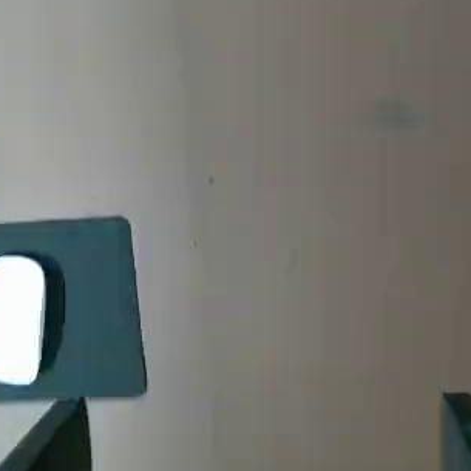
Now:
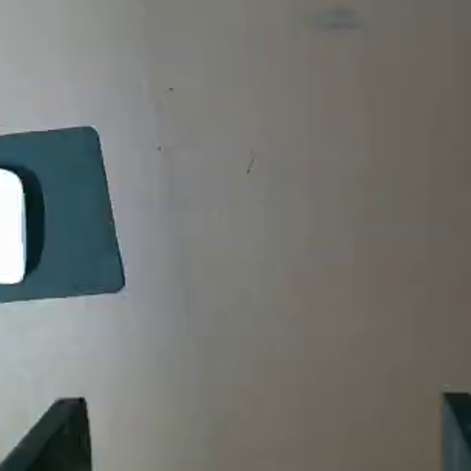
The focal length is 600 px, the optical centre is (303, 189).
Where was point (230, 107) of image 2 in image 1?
[274, 202]
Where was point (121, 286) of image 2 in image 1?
[142, 390]
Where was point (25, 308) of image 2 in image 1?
[35, 409]
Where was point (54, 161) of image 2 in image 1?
[81, 251]
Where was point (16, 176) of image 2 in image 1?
[38, 266]
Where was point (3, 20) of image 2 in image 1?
[39, 102]
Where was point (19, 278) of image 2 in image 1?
[31, 378]
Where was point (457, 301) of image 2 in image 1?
out of view
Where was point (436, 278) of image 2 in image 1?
out of view
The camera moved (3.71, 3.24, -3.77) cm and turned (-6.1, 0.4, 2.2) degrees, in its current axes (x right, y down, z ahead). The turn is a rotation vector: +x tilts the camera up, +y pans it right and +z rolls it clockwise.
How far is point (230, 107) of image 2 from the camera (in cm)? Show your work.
Match in image 1: (274, 202)
Lens distortion: small
With the camera's turn undone = (274, 202) rotated by (6.1, -0.4, -2.2) degrees = (269, 139)
Disparity in x = 269 − 230 = 39 px
Pixels from centre = 269 − 303 = -34 px
Depth = (focal length × move right − pixels from centre × move ahead) ÷ disparity = (600 × 3.71 − (-34) × (-3.77)) ÷ 39 = (2226 − 128.18) ÷ 39 = 2097.82 ÷ 39 = 53.8 cm
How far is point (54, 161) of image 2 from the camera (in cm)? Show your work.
Match in image 1: (81, 251)
Lens distortion: small
With the camera's turn undone = (81, 251) rotated by (6.1, -0.4, -2.2) degrees = (79, 196)
Disparity in y = 196 − 161 = 35 px
Pixels from centre = 196 − 189 = 7 px
Depth = (focal length × move down − pixels from centre × move ahead) ÷ disparity = (600 × 3.24 − 7 × (-3.77)) ÷ 35 = (1944 − (-26.39)) ÷ 35 = 1970.39 ÷ 35 = 56.3 cm
